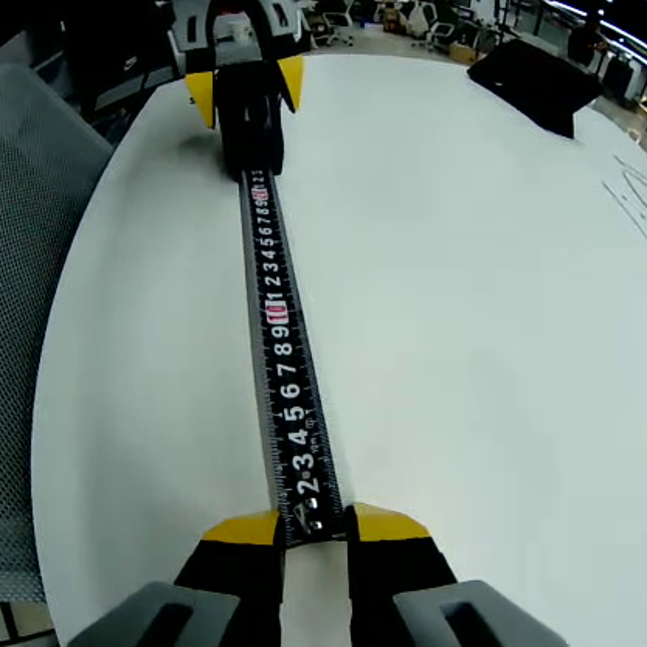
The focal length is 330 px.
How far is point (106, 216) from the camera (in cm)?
21.9
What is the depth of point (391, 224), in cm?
19.4
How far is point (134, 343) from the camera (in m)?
0.164
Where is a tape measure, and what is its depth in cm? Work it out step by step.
Pixel: (290, 415)
Endpoints: (254, 362), (309, 350)
Span in the image = sqrt((309 - 254)^2 + (362 - 350)^2) = 56 px
Physical span: about 2.5 cm
Distance = focal length * physical span / span in the image = 330 * 2.5 / 56 = 14.7 cm
